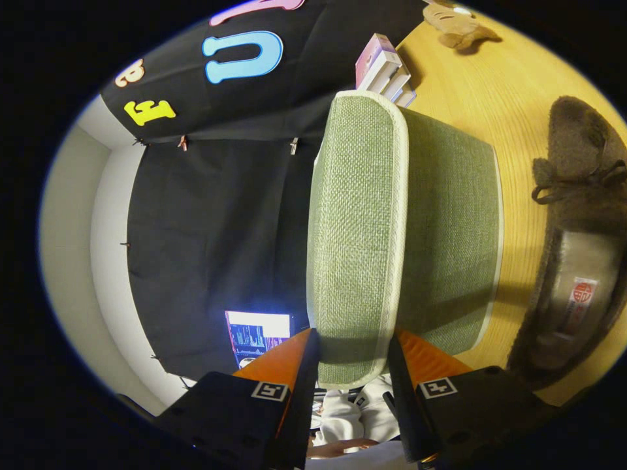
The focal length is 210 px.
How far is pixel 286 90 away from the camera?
69.7 cm

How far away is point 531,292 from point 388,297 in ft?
0.501

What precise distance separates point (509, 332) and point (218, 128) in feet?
4.473

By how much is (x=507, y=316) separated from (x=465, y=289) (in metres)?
0.074

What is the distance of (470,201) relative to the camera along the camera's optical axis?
0.477ft

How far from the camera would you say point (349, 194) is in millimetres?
114

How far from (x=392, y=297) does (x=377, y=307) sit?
1.1 centimetres

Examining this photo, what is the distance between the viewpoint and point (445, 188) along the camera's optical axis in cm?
14.1

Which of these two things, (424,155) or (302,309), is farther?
(302,309)

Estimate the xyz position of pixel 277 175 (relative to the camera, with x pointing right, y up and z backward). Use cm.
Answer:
(-19.9, 35.7, -107.9)

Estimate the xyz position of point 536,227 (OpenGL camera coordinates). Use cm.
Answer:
(20.0, 1.2, -11.5)

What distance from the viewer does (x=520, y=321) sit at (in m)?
0.114

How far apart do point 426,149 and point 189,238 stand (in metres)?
1.163

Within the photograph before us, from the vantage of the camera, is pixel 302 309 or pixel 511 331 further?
pixel 302 309

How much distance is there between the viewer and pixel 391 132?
0.108 metres

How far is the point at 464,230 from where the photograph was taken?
145mm

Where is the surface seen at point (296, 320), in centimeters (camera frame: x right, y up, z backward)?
(-10.4, -51.3, -104.6)

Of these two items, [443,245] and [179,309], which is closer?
[443,245]

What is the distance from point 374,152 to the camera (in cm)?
11.0

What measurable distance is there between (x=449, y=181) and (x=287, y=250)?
3.169 feet

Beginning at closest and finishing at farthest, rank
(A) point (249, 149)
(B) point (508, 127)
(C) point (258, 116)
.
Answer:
1. (B) point (508, 127)
2. (C) point (258, 116)
3. (A) point (249, 149)

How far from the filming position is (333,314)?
0.394 ft

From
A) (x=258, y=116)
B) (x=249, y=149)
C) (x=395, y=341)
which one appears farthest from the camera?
(x=249, y=149)
